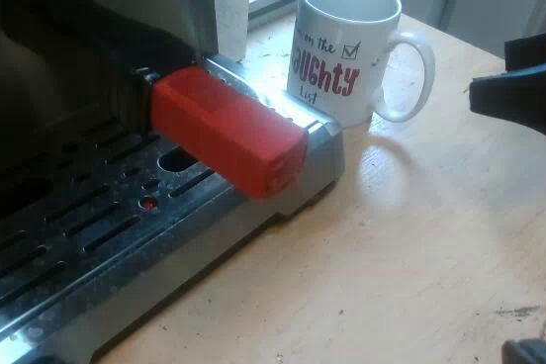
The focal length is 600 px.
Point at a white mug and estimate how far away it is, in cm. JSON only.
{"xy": [346, 59], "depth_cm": 45.9}
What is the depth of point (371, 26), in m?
0.44
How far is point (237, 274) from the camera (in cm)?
38.1
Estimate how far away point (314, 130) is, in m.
0.41
